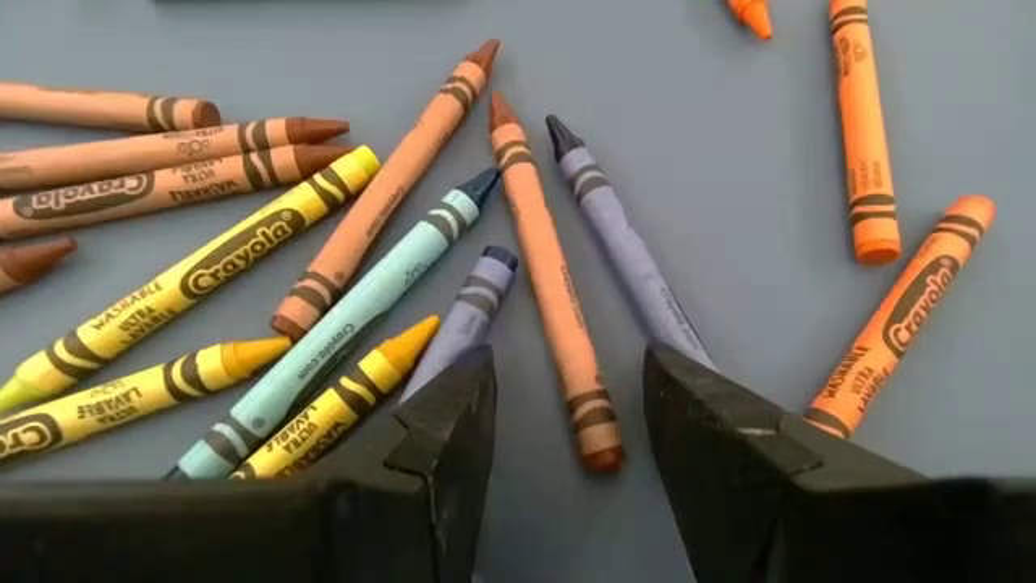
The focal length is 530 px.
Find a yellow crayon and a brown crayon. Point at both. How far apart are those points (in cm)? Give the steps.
Yellow crayon: at (84, 413), depth ≈ 9.9 cm
Brown crayon: at (588, 399), depth ≈ 10.3 cm
Offset across the image ≈ 9.6 cm
Depth offset = 10.3 − 9.9 = 0.4 cm
Straight-line distance = √(offset across the image² + depth offset²) = √(9.6² + 0.4²) = 9.6 cm
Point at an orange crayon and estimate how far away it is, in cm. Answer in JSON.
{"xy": [868, 167], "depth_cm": 12.4}
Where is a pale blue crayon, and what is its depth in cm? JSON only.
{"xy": [238, 434], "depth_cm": 9.9}
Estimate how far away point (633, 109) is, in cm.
13.6
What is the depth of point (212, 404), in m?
0.106
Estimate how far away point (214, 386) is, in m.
0.104
